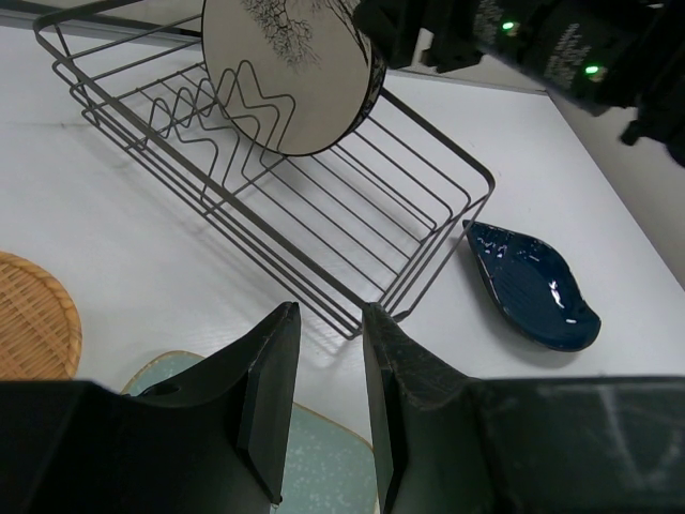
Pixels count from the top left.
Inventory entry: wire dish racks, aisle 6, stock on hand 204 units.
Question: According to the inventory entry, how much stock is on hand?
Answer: 204 units

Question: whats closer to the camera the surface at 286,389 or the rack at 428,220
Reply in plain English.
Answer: The closer one is the surface at 286,389.

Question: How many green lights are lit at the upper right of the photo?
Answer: There are two green lights.

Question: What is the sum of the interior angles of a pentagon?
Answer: 540 degrees

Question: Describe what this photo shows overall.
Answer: A black gripper reaches over a white surface where a dark wire rack holds a pale plate decorated with a dark branching pattern. A glossy dark blue teardrop-shaped dish lies to the right of the rack, while a woven tan item and a pale blue-green dish are nearer the camera. Part of a black robotic device with green lights is visible at the upper right.

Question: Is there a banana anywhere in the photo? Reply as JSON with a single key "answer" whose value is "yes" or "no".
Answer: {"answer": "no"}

